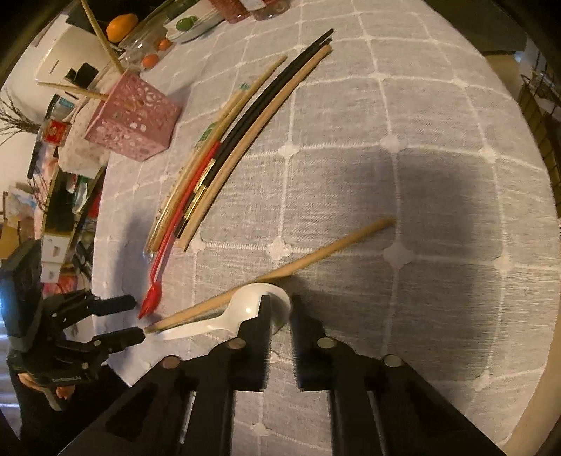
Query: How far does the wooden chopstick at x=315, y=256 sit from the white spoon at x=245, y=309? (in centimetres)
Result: roughly 5.2 cm
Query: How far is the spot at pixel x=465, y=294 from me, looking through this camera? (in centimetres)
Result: About 8.4 cm.
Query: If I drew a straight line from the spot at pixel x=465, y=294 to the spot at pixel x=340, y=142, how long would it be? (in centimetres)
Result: Estimated: 11.9 cm.
